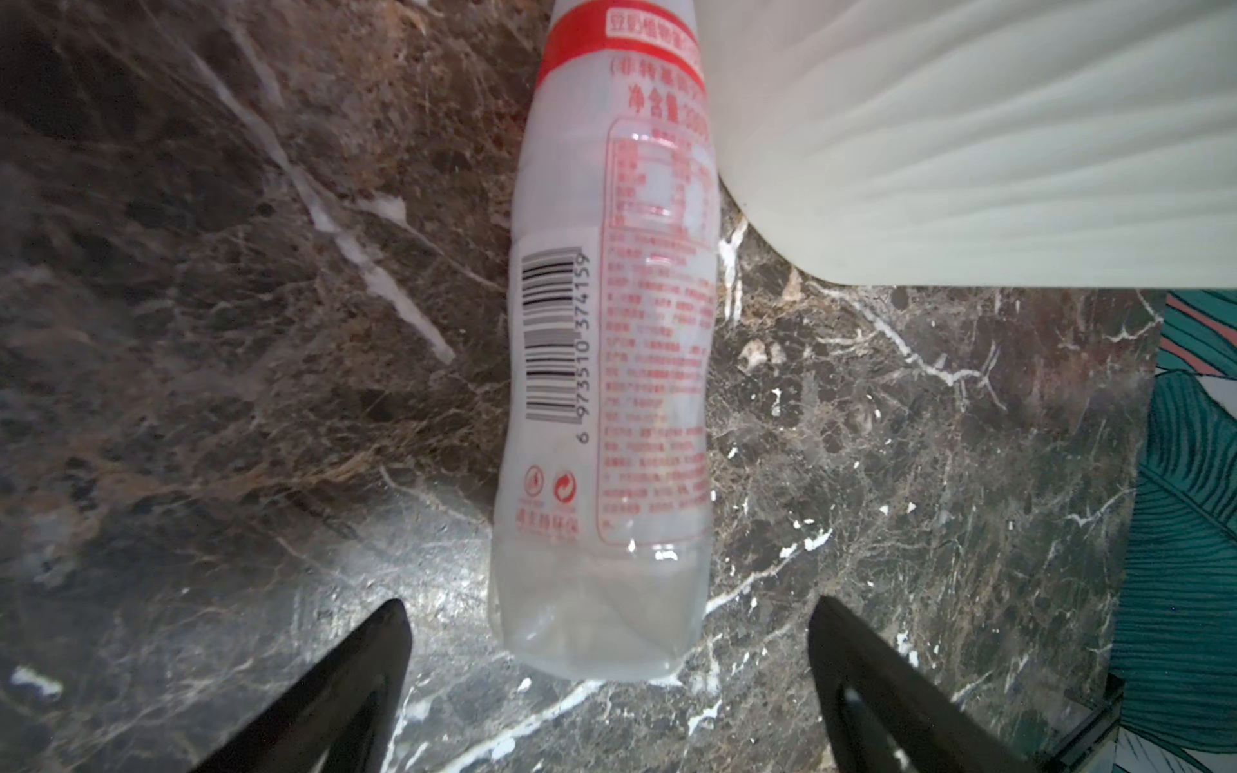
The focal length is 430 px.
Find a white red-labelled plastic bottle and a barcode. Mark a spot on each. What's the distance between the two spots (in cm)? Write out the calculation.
White red-labelled plastic bottle: pixel (603, 508), depth: about 9.2 cm
Barcode: pixel (547, 267), depth: about 9.7 cm
Gap across the image: about 5.1 cm
Depth gap = 9.7 - 9.2 = 0.5 cm
Total distance = sqrt(gap across the image^2 + depth gap^2) = sqrt(5.1^2 + 0.5^2) = 5.1 cm
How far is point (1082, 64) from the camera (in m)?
0.08
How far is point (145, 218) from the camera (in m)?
0.10
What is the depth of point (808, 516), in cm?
21.3
